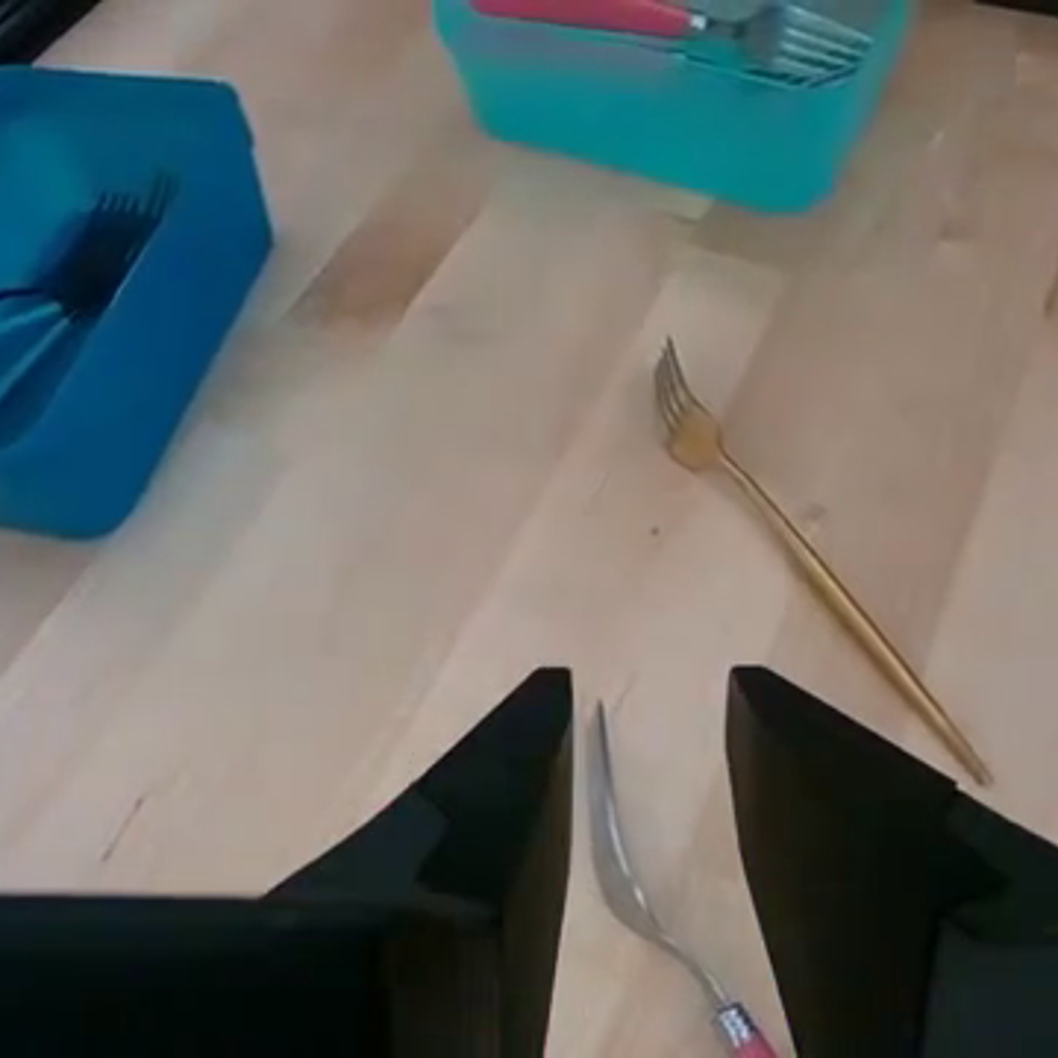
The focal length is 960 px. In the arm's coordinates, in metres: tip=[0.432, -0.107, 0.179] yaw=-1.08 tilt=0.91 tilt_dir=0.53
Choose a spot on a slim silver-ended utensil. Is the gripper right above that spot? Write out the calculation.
Slim silver-ended utensil: pixel (624, 897)
Going straight down, the gripper lands at: (632, 953)
Gap right in the picture ≈ -0.002 m
Gap up in the picture ≈ 0.015 m
Picture right, in the arm's axes = (cos(yaw), sin(yaw)) = (cos(-1.08), sin(-1.08)) = (0.471, -0.882)
Picture up, in the arm's axes = (-sin(yaw), cos(yaw)) = (0.882, 0.471)
Move = gap right × picture right + gap up × picture up = -0.002 × (0.471, -0.882) + 0.015 × (0.882, 0.471) = (0.012, 0.009) m
Target = tip + move = (0.432, -0.107) + (0.012, 0.009) = (0.444, -0.098) m
Length of the move = √(0.012² + 0.009²) = 0.015 m
Lined up (within 0.02 m)? 0.015 < 0.02, so yes
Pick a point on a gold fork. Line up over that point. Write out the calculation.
Gold fork: pixel (697, 445)
Going straight down, the gripper lands at: (632, 953)
Gap right in the picture ≈ 0.029 m
Gap up in the picture ≈ 0.168 m
Picture right, in the arm's axes = (cos(yaw), sin(yaw)) = (cos(-1.08), sin(-1.08)) = (0.471, -0.882)
Picture up, in the arm's axes = (-sin(yaw), cos(yaw)) = (0.882, 0.471)
Move = gap right × picture right + gap up × picture up = 0.029 × (0.471, -0.882) + 0.168 × (0.882, 0.471) = (0.162, 0.054) m
Target = tip + move = (0.432, -0.107) + (0.162, 0.054) = (0.594, -0.053) m
Length of the move = √(0.162² + 0.054²) = 0.171 m
Already lined up (within 0.02 m)? 0.171 ≥ 0.02, so no
